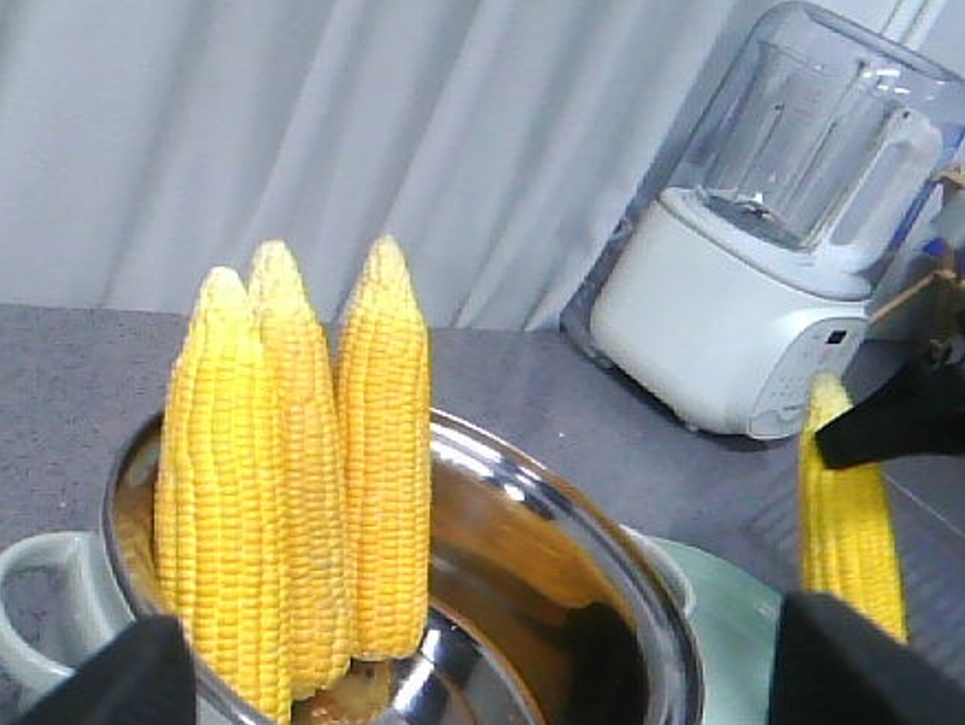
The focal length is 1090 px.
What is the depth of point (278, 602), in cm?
39.4
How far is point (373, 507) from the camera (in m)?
0.463
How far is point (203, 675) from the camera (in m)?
0.326
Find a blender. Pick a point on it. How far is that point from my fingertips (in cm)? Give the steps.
Where the fingertips would meet: at (483, 676), depth ~ 12.0 cm
Blender: at (734, 296), depth ~ 94.2 cm
Ahead = object depth - fingertip depth = 94.2 - 12.0 = 82.2 cm
Right of the fingertips ~ 21.8 cm
Down from the fingertips ~ -12.3 cm
Total distance = sqrt(ahead**2 + right**2 + down**2) = sqrt(82.2**2 + 21.8**2 + (-12.3)**2) = 85.9 cm
